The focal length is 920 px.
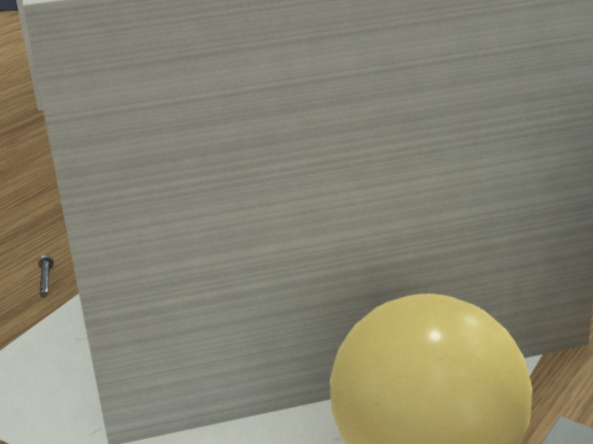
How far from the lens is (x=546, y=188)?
349mm

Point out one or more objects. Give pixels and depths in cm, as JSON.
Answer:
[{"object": "bolt", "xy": [44, 267], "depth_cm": 46.0}, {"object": "ball", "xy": [430, 390], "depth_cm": 28.3}]

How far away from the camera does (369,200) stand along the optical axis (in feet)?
1.08

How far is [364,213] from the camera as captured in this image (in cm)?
33.2

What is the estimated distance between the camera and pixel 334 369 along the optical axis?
0.31 metres

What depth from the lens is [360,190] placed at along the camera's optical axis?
12.89 inches

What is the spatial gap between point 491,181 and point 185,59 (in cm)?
12.4

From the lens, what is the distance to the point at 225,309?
33.5 cm

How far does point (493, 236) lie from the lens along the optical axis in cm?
35.2

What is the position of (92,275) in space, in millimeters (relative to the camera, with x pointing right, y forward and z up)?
(-70, 314, -18)

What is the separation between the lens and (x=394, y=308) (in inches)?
12.05

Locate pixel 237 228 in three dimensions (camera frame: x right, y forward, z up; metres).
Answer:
(-0.020, 0.321, -0.002)

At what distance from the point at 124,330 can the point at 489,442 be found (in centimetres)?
13.0

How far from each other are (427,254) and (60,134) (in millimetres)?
143

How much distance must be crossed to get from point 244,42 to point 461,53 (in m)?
0.07
